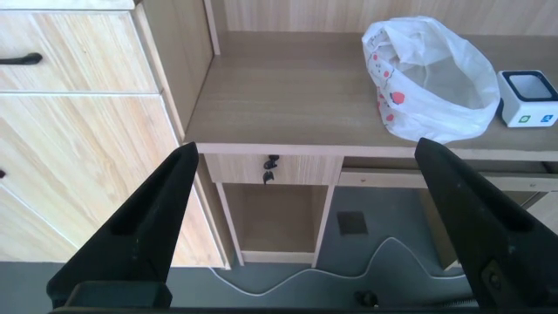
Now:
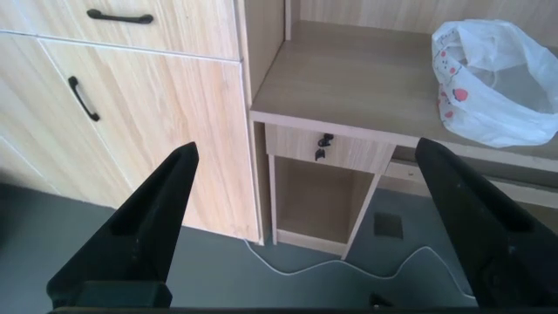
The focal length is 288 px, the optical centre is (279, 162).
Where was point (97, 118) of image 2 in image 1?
[2, 174]
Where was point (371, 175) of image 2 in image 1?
[326, 187]
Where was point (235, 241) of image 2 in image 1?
[200, 270]
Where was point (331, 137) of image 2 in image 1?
[277, 157]
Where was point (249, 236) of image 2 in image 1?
[213, 264]
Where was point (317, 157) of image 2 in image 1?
[266, 179]
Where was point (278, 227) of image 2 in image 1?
[242, 249]
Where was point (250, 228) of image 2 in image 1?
[212, 257]
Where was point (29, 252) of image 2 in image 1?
out of view
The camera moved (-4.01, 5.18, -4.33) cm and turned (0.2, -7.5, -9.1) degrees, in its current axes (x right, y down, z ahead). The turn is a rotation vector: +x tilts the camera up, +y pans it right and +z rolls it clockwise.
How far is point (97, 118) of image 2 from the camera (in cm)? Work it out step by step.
Match in image 1: (2, 174)
Lens distortion: small
With the camera's turn undone = (2, 174) rotated by (-0.2, 7.5, 9.1) degrees = (68, 137)
Parallax in x = 68 − 97 = -29 px
Pixels from centre = 68 − 279 = -211 px
Depth = (focal length × move right − pixels from centre × move ahead) ÷ parallax = (288 × (-4.01) − (-211) × (-4.33)) ÷ (-29) = (-1154.88 − 913.63) ÷ (-29) = -2068.51 ÷ (-29) = 71.3 cm
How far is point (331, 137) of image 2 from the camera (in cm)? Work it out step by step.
Match in image 1: (277, 157)
Lens distortion: small
With the camera's turn undone = (277, 157) rotated by (-0.2, 7.5, 9.1) degrees = (315, 161)
Parallax in y = 161 − 137 = 24 px
Pixels from centre = 161 − 162 = -1 px
Depth = (focal length × move down − pixels from centre × move ahead) ÷ parallax = (288 × 5.18 − (-1) × (-4.33)) ÷ 24 = (1491.84 − 4.33) ÷ 24 = 1487.51 ÷ 24 = 62.0 cm
